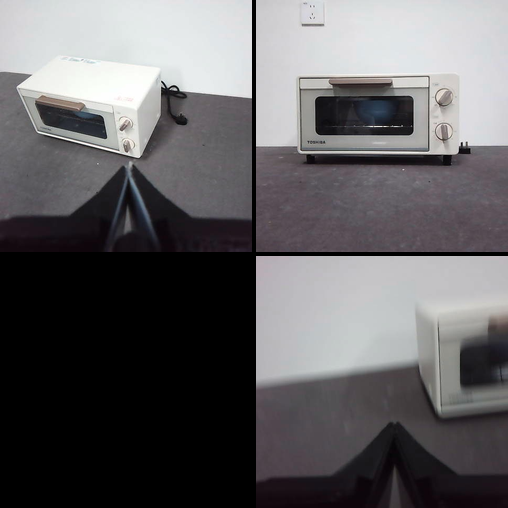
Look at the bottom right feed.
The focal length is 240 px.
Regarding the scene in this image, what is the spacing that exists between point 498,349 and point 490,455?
163 millimetres

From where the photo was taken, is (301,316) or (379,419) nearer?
(379,419)

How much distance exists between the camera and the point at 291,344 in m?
0.710

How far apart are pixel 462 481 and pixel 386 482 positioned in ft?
0.173

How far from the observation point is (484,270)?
25.31 inches

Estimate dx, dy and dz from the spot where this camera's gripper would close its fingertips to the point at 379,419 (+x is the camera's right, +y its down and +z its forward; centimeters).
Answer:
(-1.3, 4.8, 36.3)

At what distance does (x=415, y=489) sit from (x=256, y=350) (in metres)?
0.754

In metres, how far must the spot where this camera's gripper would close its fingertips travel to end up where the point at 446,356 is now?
0.277

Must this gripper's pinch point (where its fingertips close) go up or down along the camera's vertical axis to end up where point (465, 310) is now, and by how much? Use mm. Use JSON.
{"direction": "up", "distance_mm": 135}

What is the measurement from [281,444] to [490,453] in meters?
0.363

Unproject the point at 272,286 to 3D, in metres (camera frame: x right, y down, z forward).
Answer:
(-0.290, -0.254, 0.651)

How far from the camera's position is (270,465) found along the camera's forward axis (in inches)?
15.79

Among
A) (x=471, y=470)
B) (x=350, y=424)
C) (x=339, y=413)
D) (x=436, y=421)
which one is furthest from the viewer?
(x=339, y=413)

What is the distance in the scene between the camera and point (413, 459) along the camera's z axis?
0.089m

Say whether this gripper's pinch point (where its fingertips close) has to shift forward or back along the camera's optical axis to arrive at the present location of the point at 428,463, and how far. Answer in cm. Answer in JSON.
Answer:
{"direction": "back", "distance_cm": 3.7}

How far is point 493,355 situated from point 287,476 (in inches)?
14.58

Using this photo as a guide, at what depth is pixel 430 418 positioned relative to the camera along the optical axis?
463 mm

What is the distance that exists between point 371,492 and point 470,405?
0.376 meters

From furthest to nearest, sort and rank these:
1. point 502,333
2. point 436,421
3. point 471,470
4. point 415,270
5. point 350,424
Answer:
point 415,270, point 350,424, point 436,421, point 502,333, point 471,470

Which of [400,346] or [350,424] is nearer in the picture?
[350,424]

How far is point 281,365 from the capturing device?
2.413ft

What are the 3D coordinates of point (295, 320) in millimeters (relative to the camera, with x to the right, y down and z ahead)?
(-243, -173, 685)

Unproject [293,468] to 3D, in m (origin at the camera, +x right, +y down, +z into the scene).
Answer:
(-0.139, 0.137, 0.386)

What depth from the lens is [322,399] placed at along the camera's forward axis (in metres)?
0.611

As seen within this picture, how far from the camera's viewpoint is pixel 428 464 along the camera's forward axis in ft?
0.278

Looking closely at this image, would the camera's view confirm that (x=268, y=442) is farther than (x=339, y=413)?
No

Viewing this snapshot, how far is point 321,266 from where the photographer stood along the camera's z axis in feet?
2.084
